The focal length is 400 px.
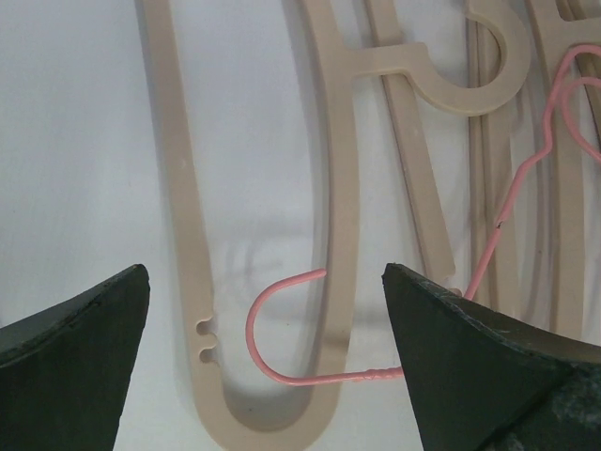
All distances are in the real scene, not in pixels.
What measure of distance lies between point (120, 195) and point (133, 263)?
4.0 centimetres

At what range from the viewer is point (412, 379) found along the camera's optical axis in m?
0.12

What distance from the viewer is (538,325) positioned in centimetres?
25.6

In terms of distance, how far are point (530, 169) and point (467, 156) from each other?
4.1 cm

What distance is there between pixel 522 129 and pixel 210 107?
0.20m

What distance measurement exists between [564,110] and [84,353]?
302 millimetres

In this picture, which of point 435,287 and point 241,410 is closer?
point 435,287

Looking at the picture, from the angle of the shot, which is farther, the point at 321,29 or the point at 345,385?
the point at 321,29

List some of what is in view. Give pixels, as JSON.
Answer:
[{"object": "pink wire hanger", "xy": [250, 324]}, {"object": "beige hanger", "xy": [187, 235]}]

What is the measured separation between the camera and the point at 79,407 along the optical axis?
92 mm

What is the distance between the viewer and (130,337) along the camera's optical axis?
126 mm

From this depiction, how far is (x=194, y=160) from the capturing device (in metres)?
0.24

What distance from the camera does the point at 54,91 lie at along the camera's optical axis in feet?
0.75

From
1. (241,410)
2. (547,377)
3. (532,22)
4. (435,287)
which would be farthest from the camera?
(532,22)

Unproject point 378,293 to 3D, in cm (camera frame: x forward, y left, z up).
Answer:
(24.5, -4.6, -4.1)

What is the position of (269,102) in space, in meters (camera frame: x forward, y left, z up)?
(0.251, 0.020, 0.076)

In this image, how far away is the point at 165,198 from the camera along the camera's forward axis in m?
0.23

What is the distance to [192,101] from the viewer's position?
242mm
